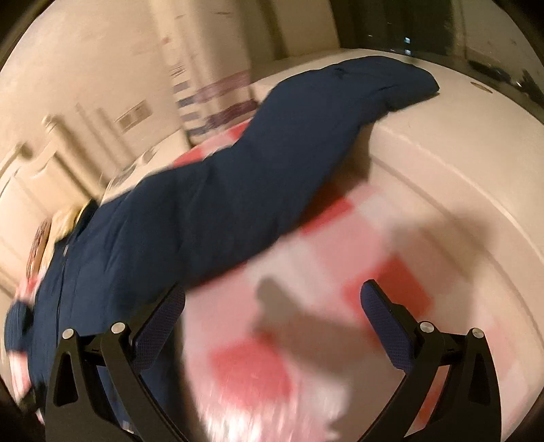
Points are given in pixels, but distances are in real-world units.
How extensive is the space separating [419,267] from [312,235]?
9.0 cm

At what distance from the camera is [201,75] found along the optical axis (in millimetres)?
280

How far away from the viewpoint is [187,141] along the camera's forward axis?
75.6 cm

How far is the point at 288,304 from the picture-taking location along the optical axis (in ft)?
0.458

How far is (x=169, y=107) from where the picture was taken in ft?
2.600

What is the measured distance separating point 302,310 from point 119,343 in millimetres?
113

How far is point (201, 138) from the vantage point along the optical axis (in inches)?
26.77

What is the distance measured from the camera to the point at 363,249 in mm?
148

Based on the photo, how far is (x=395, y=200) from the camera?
163mm

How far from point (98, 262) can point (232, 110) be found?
0.327 metres

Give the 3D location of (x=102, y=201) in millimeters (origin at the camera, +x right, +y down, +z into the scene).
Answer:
(-814, -112, 748)

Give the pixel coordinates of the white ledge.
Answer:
[459,153]

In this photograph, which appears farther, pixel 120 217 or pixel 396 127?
pixel 120 217

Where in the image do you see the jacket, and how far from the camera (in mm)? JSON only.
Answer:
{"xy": [153, 231], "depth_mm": 163}

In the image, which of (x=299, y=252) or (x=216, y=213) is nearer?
(x=299, y=252)

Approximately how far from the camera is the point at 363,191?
18.0 centimetres

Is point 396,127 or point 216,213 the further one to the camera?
point 216,213

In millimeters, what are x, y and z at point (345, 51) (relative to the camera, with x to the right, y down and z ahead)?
(186, -444, 374)

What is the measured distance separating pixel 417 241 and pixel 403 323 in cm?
9.6
